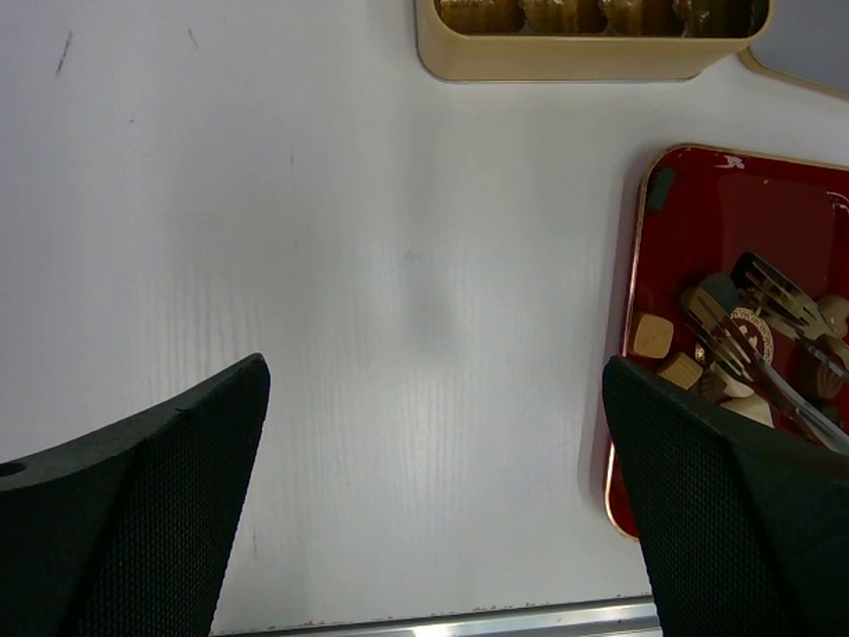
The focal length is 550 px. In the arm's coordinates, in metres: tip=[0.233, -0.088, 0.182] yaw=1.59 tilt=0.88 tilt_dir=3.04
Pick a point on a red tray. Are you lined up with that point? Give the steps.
Red tray: at (816, 218)
Where the gripper would land, going straight down: (396, 334)
Offset right in the picture ≈ 0.269 m
Offset up in the picture ≈ 0.073 m
Picture right, in the arm's axes = (cos(yaw), sin(yaw)) = (cos(1.59), sin(1.59)) = (-0.019, 1.000)
Picture up, in the arm's axes = (-sin(yaw), cos(yaw)) = (-1.000, -0.019)
Move = offset right · picture right + offset up · picture up = 0.269 · (-0.019, 1.000) + 0.073 · (-1.000, -0.019) = (-0.078, 0.268) m
Goal = tip + move = (0.233, -0.088) + (-0.078, 0.268) = (0.155, 0.180) m
Length of the move = √((-0.078)² + 0.268²) = 0.279 m
Lined up (within 0.02 m)? 0.279 ≥ 0.02, so no
